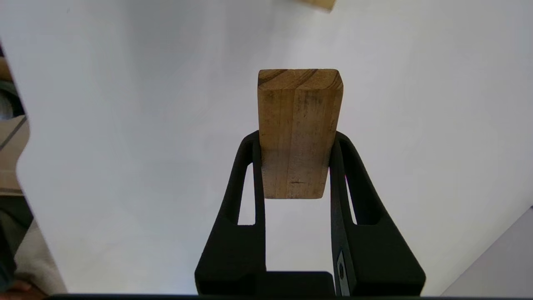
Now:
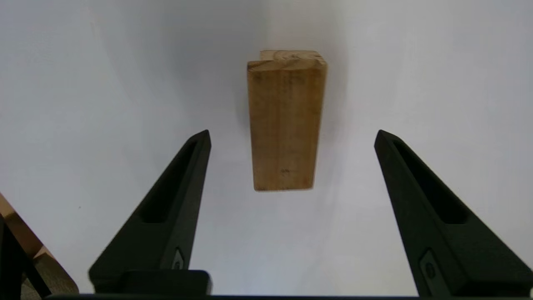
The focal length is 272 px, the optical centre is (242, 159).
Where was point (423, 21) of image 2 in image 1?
out of view
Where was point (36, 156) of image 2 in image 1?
out of view
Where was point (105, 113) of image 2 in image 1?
out of view
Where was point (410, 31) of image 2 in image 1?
out of view
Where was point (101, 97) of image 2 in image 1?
out of view
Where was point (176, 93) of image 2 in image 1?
out of view
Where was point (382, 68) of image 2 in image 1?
out of view
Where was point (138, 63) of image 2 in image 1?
out of view
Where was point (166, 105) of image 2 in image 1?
out of view
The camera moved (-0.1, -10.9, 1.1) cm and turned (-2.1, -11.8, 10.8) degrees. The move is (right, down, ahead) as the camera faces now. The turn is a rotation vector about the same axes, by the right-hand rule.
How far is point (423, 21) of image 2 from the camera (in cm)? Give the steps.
In image 1: out of view, so can't triangulate
Estimated depth ≈ 15.2 cm
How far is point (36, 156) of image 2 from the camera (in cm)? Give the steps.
In image 1: out of view, so can't triangulate
Estimated depth ≈ 20.4 cm
